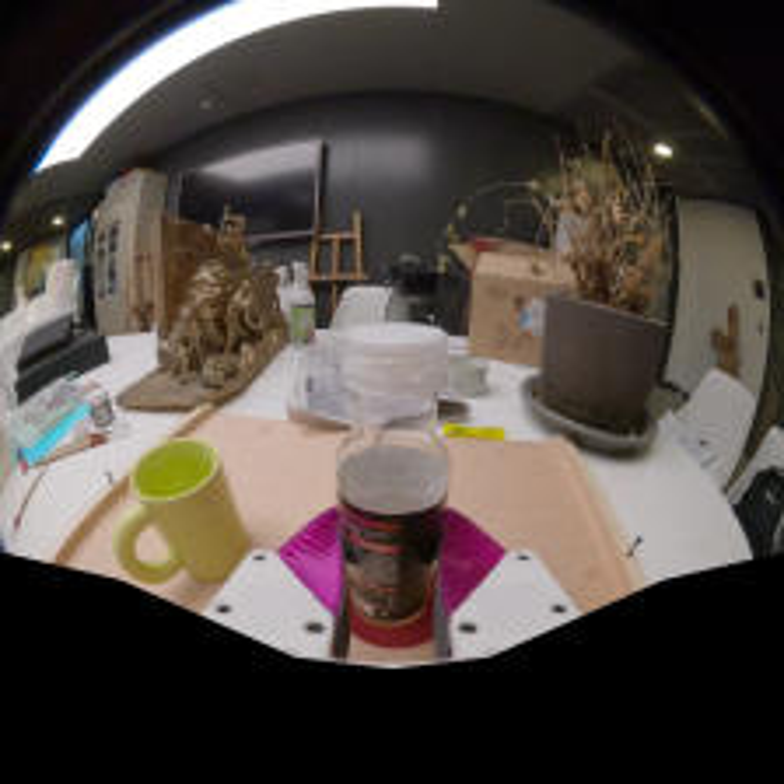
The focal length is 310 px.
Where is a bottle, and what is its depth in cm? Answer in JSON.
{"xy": [393, 467], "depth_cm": 9.7}
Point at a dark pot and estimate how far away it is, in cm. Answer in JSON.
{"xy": [600, 365], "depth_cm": 34.6}
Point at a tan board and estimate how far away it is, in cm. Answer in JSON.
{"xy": [544, 498], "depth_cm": 29.0}
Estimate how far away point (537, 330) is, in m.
0.67
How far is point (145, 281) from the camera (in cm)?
196.7
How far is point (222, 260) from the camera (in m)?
0.61
